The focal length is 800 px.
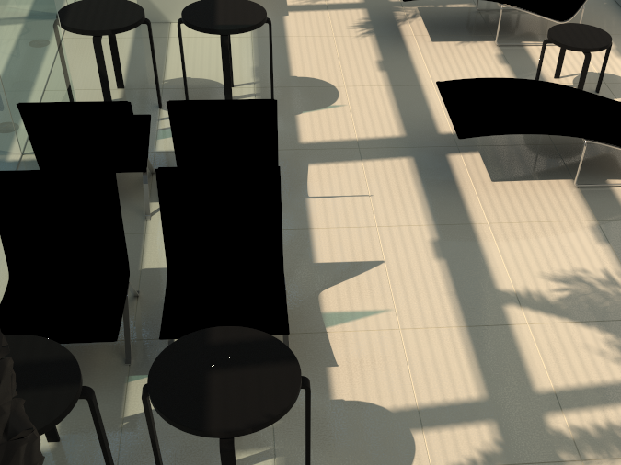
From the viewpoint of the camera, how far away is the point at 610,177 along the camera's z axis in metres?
6.54

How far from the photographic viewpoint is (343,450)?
4156 millimetres

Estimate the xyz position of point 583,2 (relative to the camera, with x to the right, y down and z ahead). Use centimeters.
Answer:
(267, -219, 843)

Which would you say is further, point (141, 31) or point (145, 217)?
point (141, 31)

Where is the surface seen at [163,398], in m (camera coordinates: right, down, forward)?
(-0.64, 0.71, 3.42)

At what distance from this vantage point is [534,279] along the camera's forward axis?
214 inches

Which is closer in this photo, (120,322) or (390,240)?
(120,322)

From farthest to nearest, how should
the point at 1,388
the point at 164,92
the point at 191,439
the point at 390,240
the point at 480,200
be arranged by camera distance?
the point at 164,92, the point at 480,200, the point at 390,240, the point at 191,439, the point at 1,388

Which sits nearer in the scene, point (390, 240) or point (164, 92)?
point (390, 240)

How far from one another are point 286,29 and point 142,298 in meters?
4.45

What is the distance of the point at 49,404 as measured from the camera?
3389mm

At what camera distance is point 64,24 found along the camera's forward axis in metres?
6.78

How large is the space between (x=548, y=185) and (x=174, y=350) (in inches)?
150

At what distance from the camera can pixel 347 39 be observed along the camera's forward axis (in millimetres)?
8695

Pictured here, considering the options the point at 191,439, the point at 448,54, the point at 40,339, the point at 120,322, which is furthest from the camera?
the point at 448,54

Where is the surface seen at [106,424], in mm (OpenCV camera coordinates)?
(-1120, 1034, 4313)

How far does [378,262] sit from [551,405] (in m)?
1.64

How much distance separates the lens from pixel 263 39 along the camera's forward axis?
8.64 meters

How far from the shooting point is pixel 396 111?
741cm

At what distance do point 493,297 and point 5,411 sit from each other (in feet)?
14.5

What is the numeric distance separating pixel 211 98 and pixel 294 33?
164 centimetres

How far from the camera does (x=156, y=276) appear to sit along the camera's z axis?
17.8 ft

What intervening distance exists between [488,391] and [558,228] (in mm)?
1859
